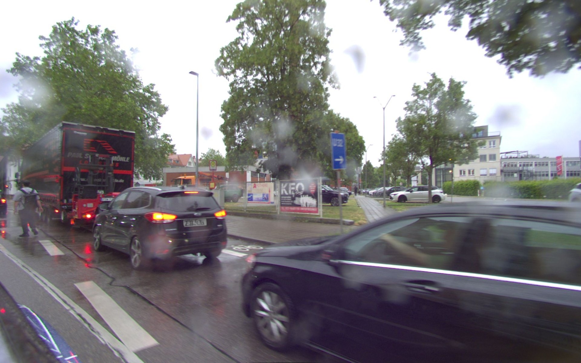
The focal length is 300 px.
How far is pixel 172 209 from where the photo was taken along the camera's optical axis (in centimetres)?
573

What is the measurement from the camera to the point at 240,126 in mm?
16391

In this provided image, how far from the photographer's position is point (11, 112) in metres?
57.2

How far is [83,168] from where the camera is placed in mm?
11575

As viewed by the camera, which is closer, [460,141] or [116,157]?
[116,157]

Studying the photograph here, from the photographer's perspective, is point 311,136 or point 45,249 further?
point 311,136

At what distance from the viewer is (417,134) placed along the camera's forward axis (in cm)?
2238

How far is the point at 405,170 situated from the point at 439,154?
9188 mm

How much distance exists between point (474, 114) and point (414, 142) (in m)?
4.04

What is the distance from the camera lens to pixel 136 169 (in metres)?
13.0

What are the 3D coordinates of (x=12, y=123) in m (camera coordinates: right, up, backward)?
(-50.21, 10.14, -55.48)

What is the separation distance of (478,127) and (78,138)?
74.1 feet

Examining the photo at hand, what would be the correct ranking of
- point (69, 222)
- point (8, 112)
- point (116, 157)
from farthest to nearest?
point (8, 112)
point (116, 157)
point (69, 222)

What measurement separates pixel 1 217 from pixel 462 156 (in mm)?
29672

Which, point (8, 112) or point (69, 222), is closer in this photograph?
point (69, 222)

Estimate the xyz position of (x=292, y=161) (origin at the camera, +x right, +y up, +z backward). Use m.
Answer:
(0.38, 1.09, -17.86)

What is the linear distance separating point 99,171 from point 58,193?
5.23ft

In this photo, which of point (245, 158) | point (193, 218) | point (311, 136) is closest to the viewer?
point (193, 218)

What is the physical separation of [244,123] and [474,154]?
52.3 ft

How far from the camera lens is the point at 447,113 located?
20.1 m

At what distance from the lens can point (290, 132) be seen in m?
15.3

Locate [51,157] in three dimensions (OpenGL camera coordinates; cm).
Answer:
(-870, 83, -1119)

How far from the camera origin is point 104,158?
12.0 meters
